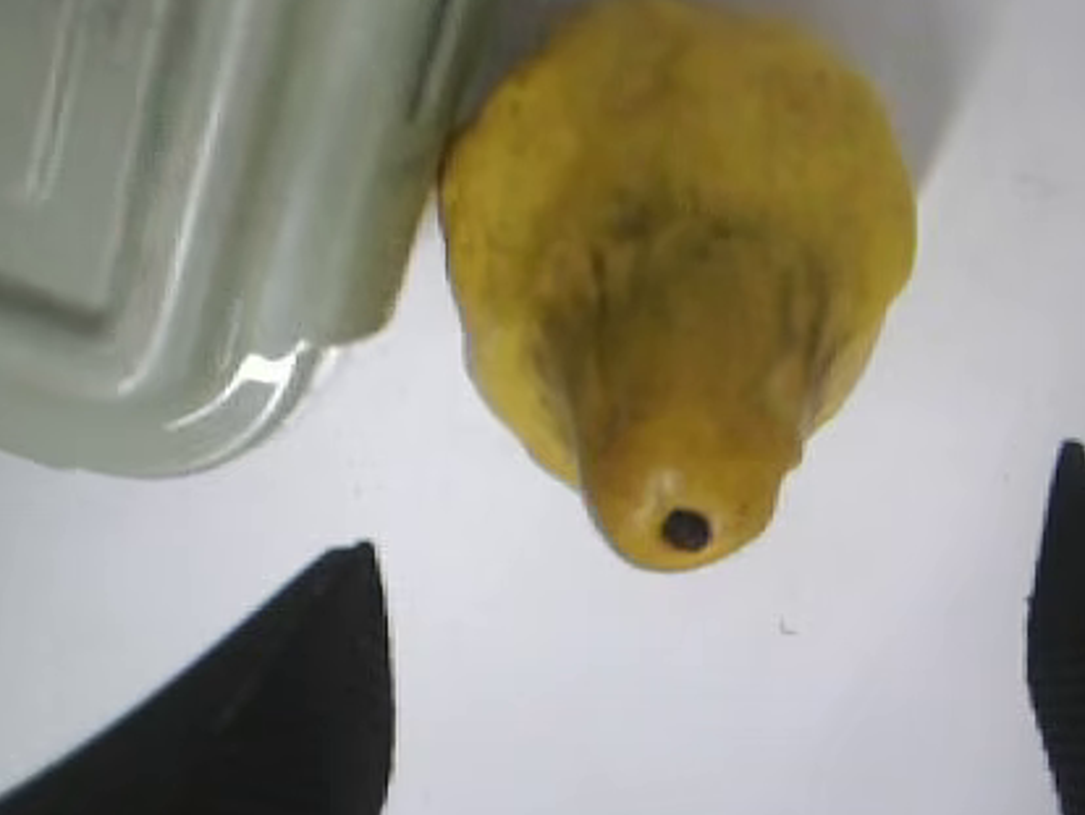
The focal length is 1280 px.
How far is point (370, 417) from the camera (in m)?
0.237
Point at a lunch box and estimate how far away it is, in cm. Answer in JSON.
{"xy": [150, 93], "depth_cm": 15.8}
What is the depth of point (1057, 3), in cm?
20.6
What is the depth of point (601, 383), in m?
0.149
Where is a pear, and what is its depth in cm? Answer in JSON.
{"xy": [674, 279], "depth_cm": 15.5}
